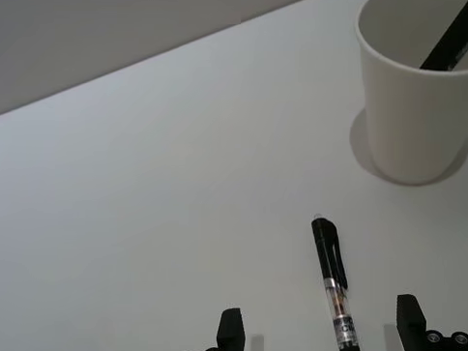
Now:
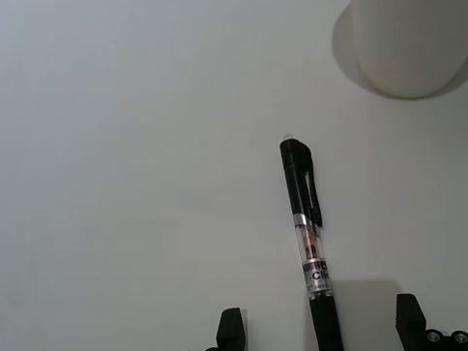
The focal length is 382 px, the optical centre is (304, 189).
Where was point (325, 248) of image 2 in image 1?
[350, 306]
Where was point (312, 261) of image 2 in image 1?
[341, 317]
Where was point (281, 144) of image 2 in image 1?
[313, 222]
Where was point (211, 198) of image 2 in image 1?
[256, 265]
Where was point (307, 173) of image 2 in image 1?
[333, 245]
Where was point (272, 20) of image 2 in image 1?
[301, 122]
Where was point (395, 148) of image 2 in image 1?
[404, 224]
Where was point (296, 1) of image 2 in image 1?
[320, 106]
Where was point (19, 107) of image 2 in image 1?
[99, 190]
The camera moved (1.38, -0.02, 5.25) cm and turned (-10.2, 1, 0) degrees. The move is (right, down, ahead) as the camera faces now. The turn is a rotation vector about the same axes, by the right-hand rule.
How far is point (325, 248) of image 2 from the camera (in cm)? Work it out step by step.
Same point in image 1: (350, 306)
Lens distortion: small
With the camera's turn undone = (350, 306) rotated by (10.2, -1, 0) degrees = (342, 235)
Shift in x = 342 - 325 = 17 px
Pixels from centre = 342 - 304 = 38 px
Depth = (focal length * move right - pixels from centre * move ahead) / shift = (382 * 1.38 - 38 * 5.25) / 17 = (527.16 - 199.5) / 17 = 327.66 / 17 = 19.3 cm
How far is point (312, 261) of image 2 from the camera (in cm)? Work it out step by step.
Same point in image 1: (341, 317)
Lens distortion: small
With the camera's turn undone = (341, 317) rotated by (10.2, -1, 0) degrees = (333, 245)
Shift in x = 333 - 312 = 21 px
Pixels from centre = 333 - 304 = 29 px
Depth = (focal length * move right - pixels from centre * move ahead) / shift = (382 * 1.38 - 29 * 5.25) / 21 = (527.16 - 152.25) / 21 = 374.91 / 21 = 17.9 cm
